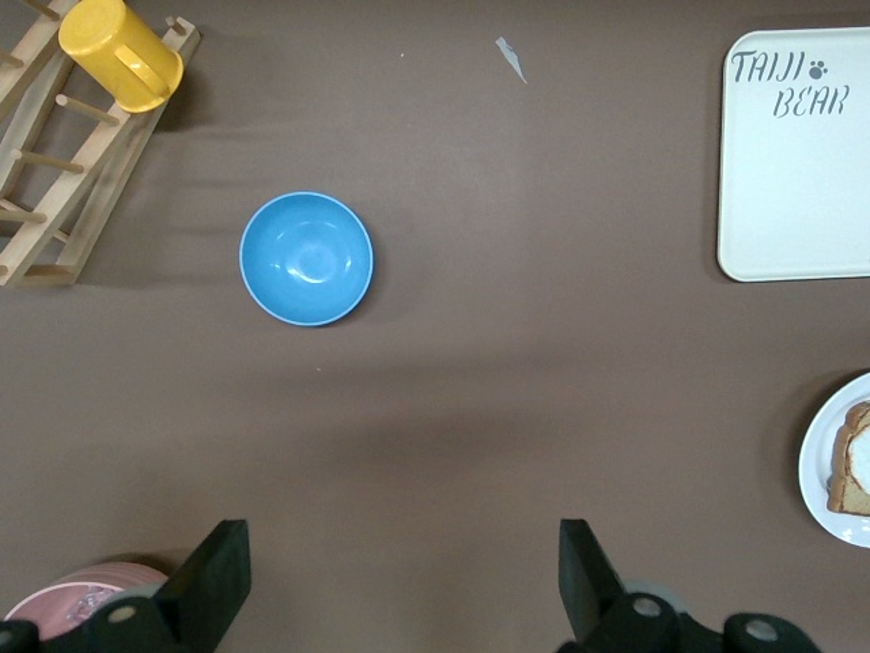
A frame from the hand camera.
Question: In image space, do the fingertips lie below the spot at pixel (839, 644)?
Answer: No.

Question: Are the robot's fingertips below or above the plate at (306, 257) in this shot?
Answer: The robot's fingertips appear below the plate at (306, 257) in the shot.

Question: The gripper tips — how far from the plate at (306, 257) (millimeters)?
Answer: 448 mm, roughly.

